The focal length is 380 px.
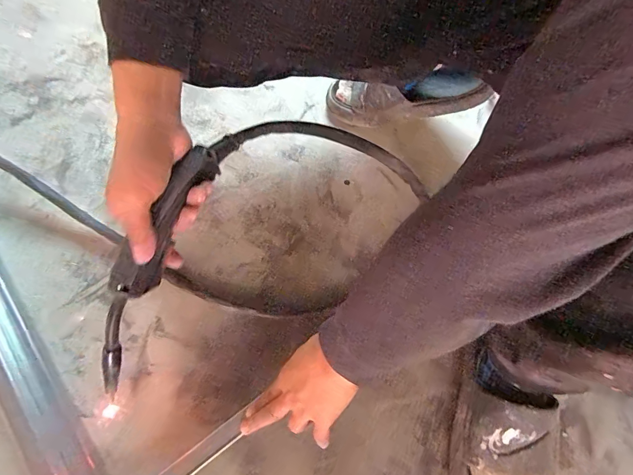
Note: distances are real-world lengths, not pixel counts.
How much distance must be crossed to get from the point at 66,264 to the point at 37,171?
0.172 metres

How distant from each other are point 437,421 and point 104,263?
0.528 meters

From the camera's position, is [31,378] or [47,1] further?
[47,1]

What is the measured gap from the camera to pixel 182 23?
383 millimetres

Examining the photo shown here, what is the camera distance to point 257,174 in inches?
25.03

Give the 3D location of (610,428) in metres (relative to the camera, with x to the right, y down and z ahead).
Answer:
(0.387, 0.252, 0.500)

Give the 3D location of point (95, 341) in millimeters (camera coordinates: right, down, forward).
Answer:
(-315, 148, 540)

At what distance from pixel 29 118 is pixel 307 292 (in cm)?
56.3

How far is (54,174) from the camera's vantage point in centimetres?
61.9

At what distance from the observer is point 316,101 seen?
691 mm

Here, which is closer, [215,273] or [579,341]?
[579,341]

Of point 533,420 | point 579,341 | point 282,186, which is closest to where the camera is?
point 579,341

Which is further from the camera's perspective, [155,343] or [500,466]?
[155,343]

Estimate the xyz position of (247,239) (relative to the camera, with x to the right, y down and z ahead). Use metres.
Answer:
(-0.108, 0.003, 0.591)

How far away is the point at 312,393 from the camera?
410mm

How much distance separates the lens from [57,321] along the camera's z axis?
0.531m

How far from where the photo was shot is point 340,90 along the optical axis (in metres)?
0.676

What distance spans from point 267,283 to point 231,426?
0.637 feet

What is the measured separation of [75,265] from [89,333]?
4.21 inches

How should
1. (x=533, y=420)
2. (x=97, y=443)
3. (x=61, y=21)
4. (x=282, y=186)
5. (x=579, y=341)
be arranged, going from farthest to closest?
(x=61, y=21)
(x=282, y=186)
(x=97, y=443)
(x=533, y=420)
(x=579, y=341)

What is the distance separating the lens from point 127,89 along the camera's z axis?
1.118ft

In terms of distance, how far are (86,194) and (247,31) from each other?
1.241ft

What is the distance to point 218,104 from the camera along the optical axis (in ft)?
2.207
